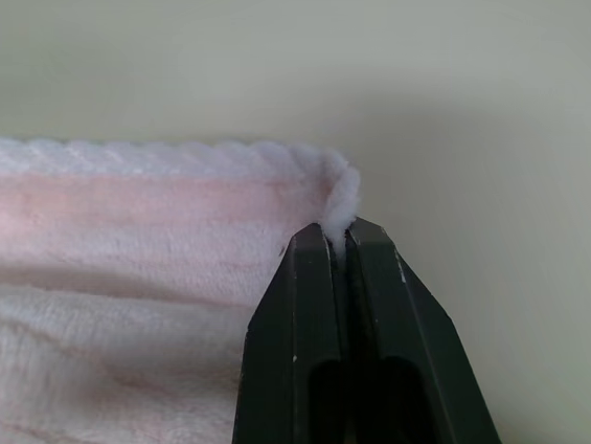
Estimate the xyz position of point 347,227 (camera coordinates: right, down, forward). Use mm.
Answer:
(11, 1, 84)

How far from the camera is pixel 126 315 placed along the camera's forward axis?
0.299 ft

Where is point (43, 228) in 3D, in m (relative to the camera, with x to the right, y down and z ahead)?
(-0.063, 0.002, 0.102)

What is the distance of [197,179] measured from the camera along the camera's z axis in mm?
102

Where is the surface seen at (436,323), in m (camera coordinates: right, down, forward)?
(0.022, 0.015, 0.064)

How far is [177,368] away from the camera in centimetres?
8.5

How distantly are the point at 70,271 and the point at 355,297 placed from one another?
0.069 m

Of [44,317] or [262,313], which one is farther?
[44,317]

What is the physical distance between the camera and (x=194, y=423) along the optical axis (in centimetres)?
8.0

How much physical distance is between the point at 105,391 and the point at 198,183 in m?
0.049

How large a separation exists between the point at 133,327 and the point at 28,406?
24 millimetres

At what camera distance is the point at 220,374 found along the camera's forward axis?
85 mm

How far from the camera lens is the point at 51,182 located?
104 mm

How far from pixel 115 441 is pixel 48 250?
0.048m

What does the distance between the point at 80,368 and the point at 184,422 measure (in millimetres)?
25

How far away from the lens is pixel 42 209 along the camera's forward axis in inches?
4.06

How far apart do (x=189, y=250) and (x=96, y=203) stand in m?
0.027

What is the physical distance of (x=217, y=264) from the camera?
9.8 centimetres

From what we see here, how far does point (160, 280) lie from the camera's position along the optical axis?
0.096 meters

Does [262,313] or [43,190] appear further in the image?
[43,190]
